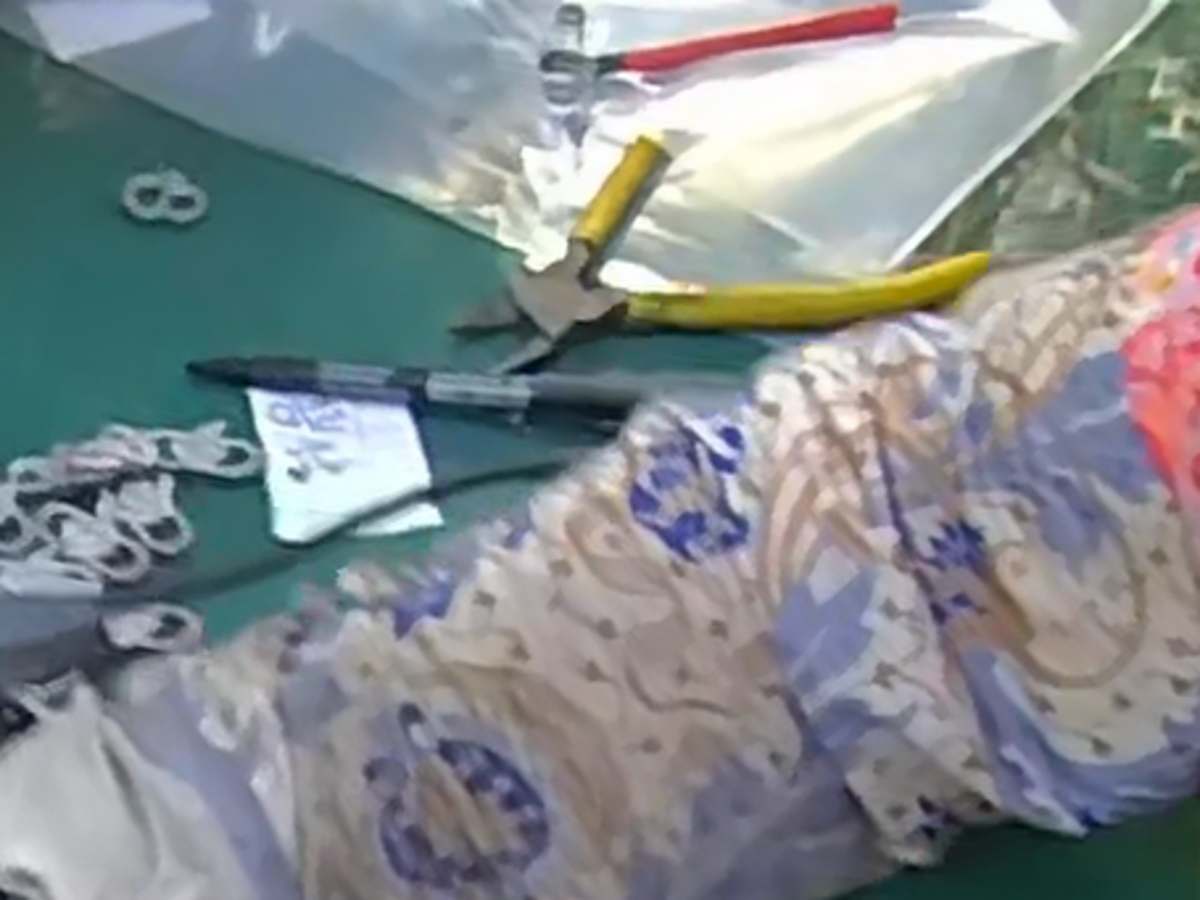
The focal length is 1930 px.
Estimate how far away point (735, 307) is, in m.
0.557
